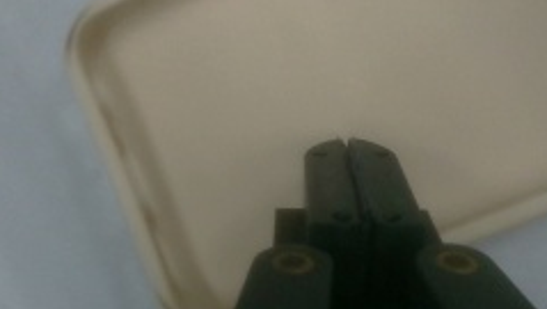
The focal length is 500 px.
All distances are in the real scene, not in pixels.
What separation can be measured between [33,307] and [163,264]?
1.45 inches

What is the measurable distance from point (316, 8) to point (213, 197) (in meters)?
0.051

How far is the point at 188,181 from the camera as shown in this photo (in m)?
0.122

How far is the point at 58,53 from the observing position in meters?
0.127

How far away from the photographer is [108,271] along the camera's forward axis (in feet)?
0.411

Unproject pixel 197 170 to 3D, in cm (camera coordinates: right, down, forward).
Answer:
(-1.8, 0.4, 12.1)

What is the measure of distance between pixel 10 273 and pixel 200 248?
0.166ft

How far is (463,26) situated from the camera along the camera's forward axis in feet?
0.362

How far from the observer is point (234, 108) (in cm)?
12.0

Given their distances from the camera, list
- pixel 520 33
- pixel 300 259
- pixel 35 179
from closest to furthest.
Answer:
pixel 300 259 → pixel 520 33 → pixel 35 179

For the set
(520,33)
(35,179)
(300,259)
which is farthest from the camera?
(35,179)

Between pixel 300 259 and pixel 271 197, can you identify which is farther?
pixel 271 197

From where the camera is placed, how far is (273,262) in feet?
0.236

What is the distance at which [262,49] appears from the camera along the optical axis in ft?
0.389

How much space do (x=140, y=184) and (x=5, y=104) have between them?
42 millimetres

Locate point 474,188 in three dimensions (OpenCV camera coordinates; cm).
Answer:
(4.6, 0.8, 11.0)

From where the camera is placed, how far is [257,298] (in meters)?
0.064

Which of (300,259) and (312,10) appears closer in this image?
(300,259)

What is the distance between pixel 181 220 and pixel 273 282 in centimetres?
5.9

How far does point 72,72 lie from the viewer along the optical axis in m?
0.126

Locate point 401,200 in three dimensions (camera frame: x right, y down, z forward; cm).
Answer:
(2.0, 0.7, 7.7)

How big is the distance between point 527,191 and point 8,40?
0.132m
